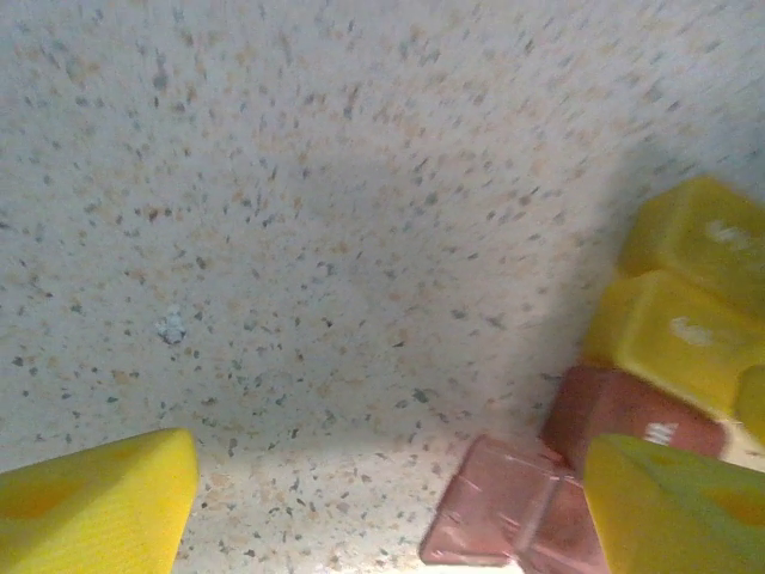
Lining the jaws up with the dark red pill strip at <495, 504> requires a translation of 1.1 inches right and 1.4 inches down.
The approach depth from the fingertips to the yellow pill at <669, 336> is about 1.4 inches.
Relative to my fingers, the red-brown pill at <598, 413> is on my right.
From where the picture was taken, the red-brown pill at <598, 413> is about 4.7 inches away.
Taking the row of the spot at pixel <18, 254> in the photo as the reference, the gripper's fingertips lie below it.
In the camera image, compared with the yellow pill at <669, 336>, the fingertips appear lower.
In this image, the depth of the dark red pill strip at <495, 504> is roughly 4.9 inches.
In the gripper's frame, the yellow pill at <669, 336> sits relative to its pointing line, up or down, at 0.3 inches up.
